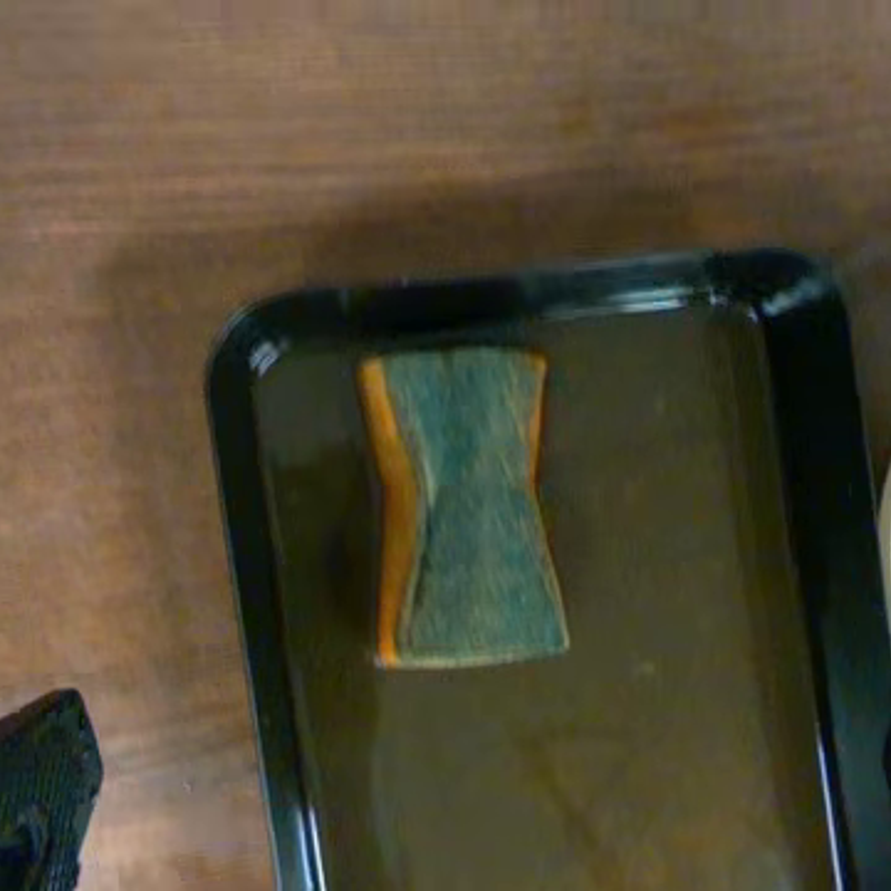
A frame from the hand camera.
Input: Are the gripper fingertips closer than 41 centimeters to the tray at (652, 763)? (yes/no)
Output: yes
